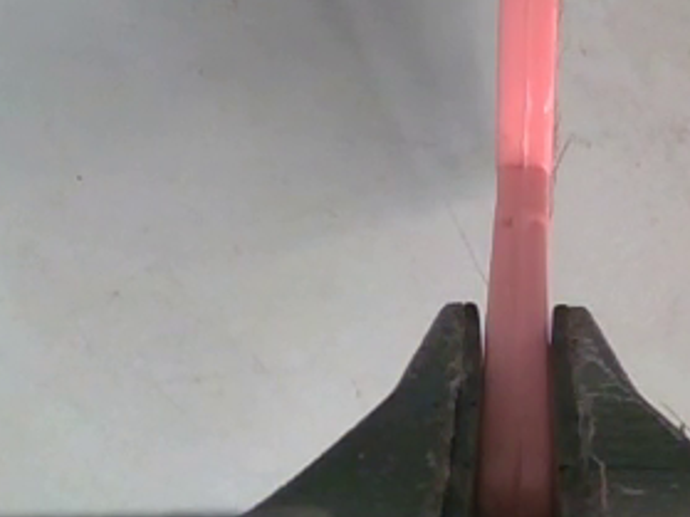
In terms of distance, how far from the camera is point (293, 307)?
343 mm

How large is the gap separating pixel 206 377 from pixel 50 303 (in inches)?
2.07

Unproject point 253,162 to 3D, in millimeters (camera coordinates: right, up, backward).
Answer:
(-27, 30, -340)

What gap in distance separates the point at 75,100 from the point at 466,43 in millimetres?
121

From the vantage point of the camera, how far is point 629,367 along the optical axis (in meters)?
0.334

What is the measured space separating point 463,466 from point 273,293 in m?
0.251

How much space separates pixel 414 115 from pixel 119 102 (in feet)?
0.297

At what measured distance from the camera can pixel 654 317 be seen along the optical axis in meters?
0.332

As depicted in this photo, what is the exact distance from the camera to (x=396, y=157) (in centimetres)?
33.6

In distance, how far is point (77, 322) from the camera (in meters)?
0.350

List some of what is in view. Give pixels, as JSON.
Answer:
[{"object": "pink hand brush", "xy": [528, 50]}]

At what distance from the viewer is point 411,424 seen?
0.328ft

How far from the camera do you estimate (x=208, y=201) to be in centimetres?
34.3

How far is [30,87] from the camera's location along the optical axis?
13.60 inches

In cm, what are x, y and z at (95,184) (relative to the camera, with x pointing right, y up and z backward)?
(-7.5, 2.3, -34.6)
